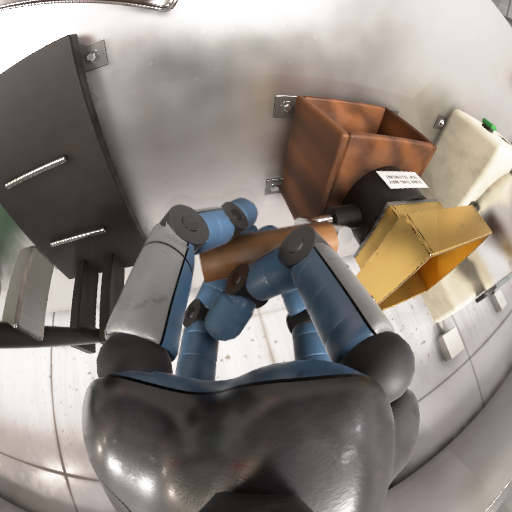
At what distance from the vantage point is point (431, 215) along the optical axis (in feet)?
0.440

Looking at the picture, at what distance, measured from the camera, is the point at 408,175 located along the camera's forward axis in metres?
0.187

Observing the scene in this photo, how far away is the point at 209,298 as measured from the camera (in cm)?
12.0

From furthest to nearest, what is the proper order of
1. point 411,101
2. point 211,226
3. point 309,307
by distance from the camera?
point 411,101, point 211,226, point 309,307

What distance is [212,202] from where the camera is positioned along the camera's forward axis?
31.6 cm

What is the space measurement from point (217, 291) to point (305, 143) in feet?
0.606

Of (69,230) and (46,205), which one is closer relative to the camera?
(46,205)

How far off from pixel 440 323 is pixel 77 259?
816 mm

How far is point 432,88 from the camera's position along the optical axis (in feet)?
0.678

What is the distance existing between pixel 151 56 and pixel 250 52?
0.092 meters

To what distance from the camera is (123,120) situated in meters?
0.182

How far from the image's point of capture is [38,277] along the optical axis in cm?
14.9

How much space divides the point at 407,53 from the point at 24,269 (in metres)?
0.476

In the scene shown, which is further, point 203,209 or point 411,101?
point 411,101

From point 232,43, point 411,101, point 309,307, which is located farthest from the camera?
point 411,101

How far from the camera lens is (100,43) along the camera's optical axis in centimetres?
10.6

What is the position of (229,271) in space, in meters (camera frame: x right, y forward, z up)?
(-0.013, 0.112, -0.008)

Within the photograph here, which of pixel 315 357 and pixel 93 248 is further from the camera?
pixel 93 248

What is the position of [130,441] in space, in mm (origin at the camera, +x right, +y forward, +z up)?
(-21, 26, -31)

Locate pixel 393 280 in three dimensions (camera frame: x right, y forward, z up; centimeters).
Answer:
(10.2, 15.1, -1.8)

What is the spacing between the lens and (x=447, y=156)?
10.98 inches

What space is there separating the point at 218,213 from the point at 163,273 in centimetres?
4.5

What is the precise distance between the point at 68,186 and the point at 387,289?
336mm
